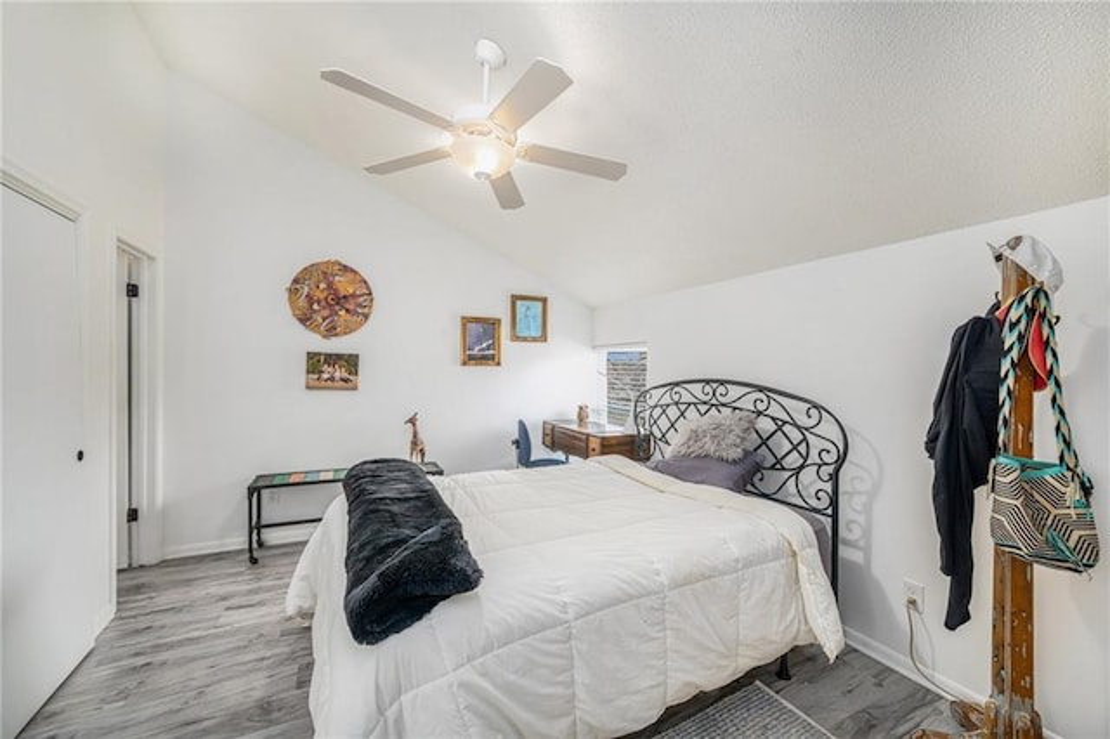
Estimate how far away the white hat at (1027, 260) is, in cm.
134.1
